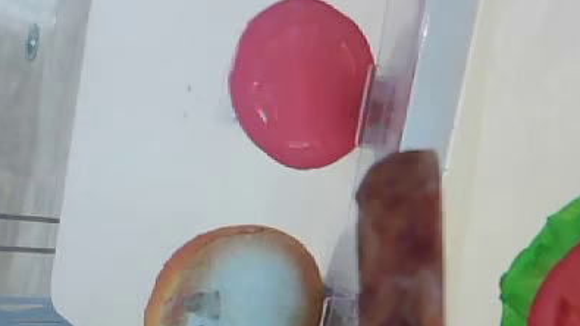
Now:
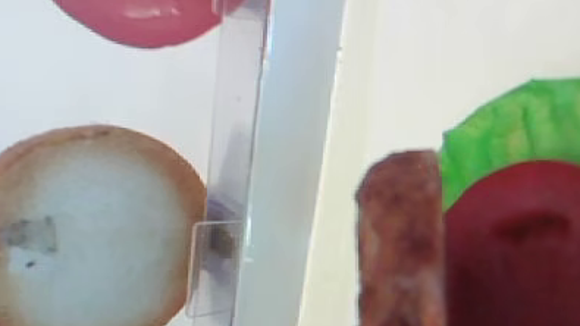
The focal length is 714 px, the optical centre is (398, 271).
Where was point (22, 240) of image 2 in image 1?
[197, 308]
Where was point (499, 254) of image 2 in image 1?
out of view
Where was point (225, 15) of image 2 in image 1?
[355, 147]
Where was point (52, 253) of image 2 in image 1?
[215, 319]
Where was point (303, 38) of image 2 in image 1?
hidden
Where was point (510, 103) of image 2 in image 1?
out of view
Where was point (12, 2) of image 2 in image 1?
[115, 141]
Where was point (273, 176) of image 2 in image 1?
hidden
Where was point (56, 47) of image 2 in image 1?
[161, 177]
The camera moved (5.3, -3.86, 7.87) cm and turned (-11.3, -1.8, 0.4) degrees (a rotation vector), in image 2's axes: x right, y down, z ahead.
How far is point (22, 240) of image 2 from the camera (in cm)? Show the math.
In image 1: (197, 308)
Lens distortion: small
Corrected for the turn = (197, 308) rotated by (11.3, 1.8, -0.4) degrees = (219, 168)
Disparity in x = 219 - 22 = 197 px
Pixels from centre = 219 - 398 = -179 px
Depth = (focal length · move right - pixels from centre · move ahead) / disparity = (714 · 5.3 - (-179) · 7.87) / 197 = (3784.2 - (-1408.73)) / 197 = 5192.93 / 197 = 26.4 cm
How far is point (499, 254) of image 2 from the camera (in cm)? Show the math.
In image 1: out of view, so can't triangulate
Depth ≈ 16.4 cm
